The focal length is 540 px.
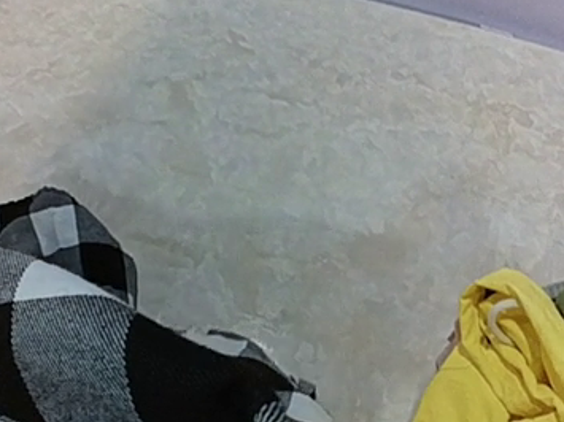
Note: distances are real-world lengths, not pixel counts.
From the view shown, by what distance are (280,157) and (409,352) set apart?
0.707ft

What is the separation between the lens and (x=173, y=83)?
557mm

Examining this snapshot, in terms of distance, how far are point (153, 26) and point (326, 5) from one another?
0.689 ft

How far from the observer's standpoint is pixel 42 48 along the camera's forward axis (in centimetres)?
58.7

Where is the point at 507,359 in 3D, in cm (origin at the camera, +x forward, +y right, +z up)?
(29.6, 13.4, -8.9)

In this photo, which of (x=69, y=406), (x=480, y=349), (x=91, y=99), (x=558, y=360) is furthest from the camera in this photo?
(x=91, y=99)

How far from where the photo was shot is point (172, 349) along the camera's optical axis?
0.349ft

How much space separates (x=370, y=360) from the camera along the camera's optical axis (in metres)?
0.417

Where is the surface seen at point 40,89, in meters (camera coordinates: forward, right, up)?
(0.553, -0.269, 0.134)

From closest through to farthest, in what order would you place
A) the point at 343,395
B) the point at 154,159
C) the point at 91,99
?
1. the point at 343,395
2. the point at 154,159
3. the point at 91,99

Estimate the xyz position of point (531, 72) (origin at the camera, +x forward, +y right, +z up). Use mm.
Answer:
(578, 294, 160)

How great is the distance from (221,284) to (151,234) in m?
0.080

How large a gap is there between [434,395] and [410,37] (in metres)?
0.426

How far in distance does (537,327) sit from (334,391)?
0.591ft

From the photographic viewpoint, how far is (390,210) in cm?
48.5

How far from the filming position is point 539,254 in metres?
0.463

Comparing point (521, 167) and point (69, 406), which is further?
point (521, 167)

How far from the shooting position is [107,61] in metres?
0.574

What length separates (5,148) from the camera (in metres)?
0.513

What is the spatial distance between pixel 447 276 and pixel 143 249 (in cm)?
26.3

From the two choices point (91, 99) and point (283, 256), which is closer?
point (283, 256)

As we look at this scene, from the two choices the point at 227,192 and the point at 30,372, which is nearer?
the point at 30,372

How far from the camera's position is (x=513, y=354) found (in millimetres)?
295
